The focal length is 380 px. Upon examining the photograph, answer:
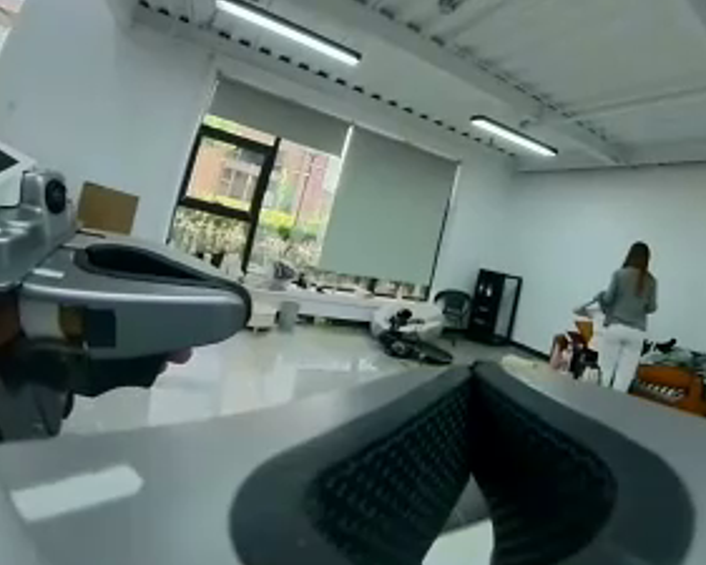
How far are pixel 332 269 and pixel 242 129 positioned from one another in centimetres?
210.1

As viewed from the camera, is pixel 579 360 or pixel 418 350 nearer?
pixel 579 360

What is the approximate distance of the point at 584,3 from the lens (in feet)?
5.146

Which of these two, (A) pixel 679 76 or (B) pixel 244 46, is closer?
(A) pixel 679 76

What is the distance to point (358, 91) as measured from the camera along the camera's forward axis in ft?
14.686

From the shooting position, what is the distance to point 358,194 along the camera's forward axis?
5.051 m

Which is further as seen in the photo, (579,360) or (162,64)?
(162,64)

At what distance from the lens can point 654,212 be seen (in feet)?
11.056

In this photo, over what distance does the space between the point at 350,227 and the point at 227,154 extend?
1.789m

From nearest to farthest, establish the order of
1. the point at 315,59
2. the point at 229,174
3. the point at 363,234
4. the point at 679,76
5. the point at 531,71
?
1. the point at 679,76
2. the point at 531,71
3. the point at 315,59
4. the point at 229,174
5. the point at 363,234

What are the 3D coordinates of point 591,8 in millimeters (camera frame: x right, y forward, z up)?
(1369, 1579, 1638)

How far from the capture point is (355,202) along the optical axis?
199.94 inches

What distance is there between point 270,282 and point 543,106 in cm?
368.5

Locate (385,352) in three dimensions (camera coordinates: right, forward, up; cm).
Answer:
(34.6, 440.8, -79.2)

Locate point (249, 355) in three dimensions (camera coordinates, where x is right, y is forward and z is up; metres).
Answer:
(-0.927, 3.640, -0.660)

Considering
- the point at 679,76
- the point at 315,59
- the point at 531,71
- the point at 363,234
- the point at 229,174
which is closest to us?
the point at 679,76

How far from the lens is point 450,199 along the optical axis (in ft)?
17.821

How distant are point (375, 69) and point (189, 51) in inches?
86.67

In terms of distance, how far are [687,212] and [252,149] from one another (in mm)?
5149

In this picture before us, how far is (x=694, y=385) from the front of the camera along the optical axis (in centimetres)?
244.2

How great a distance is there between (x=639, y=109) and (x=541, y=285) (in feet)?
9.584

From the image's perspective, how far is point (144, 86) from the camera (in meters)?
3.927

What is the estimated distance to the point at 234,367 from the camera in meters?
3.331
